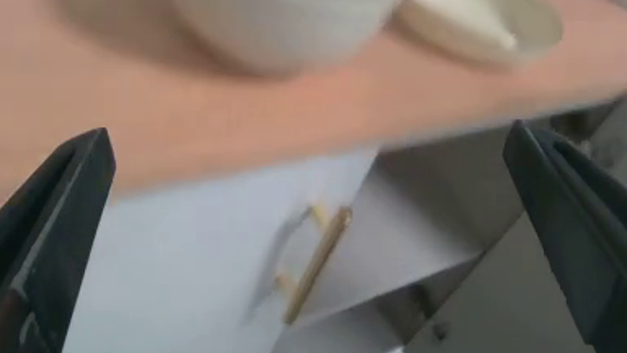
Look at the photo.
estimated depth of the spot at (441, 352): 0.905 metres
farther one between the spot at (371, 257) and the spot at (178, 20): the spot at (371, 257)
measured depth of the spot at (502, 339): 0.810 metres
the spot at (485, 219) depth: 0.792 metres
the spot at (582, 2) z distance from camera: 0.584 metres
measured depth of the spot at (462, 113): 0.316 metres
